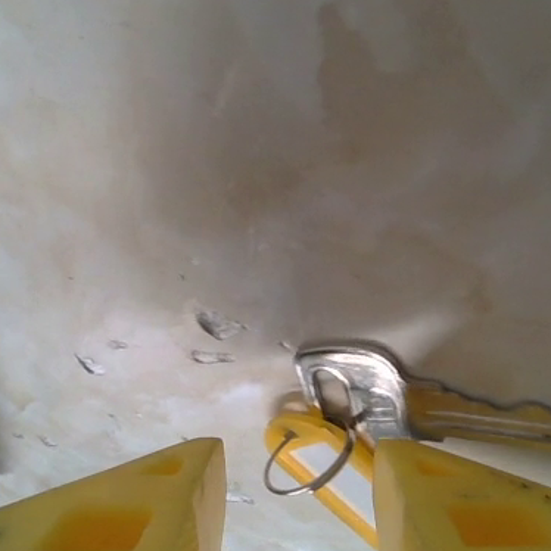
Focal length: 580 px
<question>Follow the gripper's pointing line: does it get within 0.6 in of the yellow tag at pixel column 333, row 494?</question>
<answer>No</answer>
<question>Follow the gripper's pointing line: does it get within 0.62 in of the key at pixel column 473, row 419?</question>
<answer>No</answer>
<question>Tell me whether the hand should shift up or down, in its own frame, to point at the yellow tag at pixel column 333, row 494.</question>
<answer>Move down.</answer>
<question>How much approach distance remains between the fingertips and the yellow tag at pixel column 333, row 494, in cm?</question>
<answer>1.6 cm from the fingertips.</answer>
